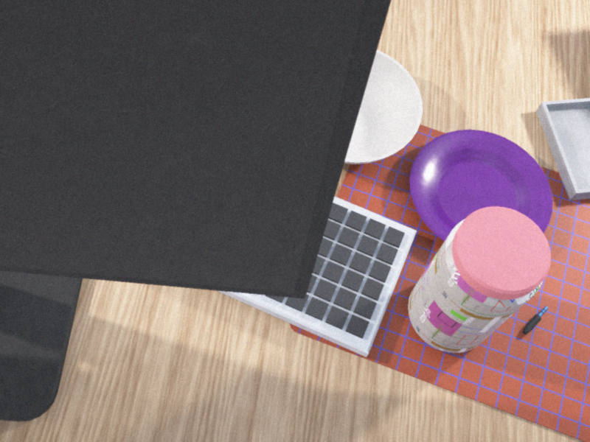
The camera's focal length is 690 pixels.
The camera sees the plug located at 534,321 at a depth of 626 mm.
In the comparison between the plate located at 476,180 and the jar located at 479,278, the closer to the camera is the jar.
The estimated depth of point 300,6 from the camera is 241 mm.
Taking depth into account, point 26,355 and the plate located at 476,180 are 446 mm apart.
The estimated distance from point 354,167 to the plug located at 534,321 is 222 mm.
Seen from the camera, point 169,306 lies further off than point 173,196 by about 241 mm.
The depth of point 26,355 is 571 mm.
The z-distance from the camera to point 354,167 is 691 mm.
